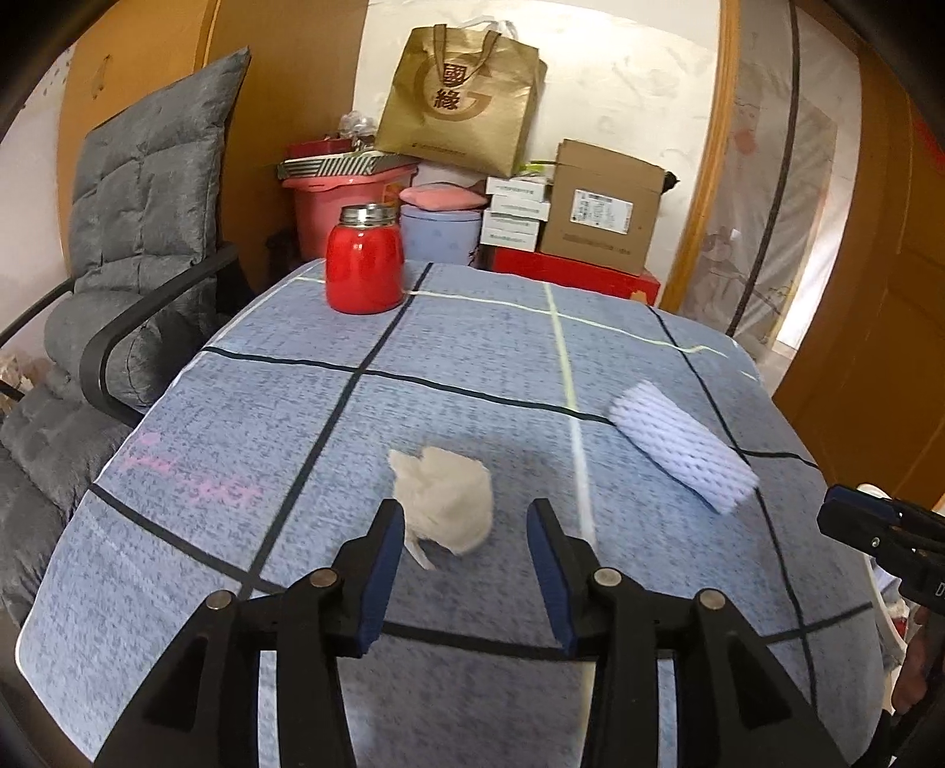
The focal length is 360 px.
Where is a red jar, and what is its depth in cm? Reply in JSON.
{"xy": [365, 249], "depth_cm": 30.0}
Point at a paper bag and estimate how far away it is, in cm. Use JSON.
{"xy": [444, 123], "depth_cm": 53.2}
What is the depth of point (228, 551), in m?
0.138
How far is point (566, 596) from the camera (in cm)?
7.3
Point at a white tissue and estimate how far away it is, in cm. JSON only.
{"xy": [441, 489], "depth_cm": 14.9}
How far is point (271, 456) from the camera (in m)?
0.188
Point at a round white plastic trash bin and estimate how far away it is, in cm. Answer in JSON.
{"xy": [434, 236], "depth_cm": 70.7}
